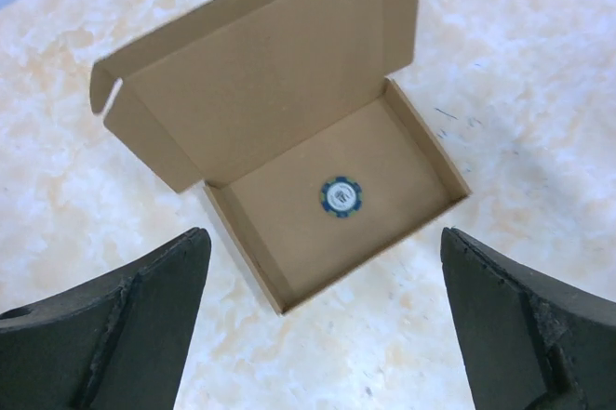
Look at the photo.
A grasp on the blue poker chip requires a jaw opening of about 3.9 cm.
Of the two, the box and the blue poker chip, the one nearest the camera is the box.
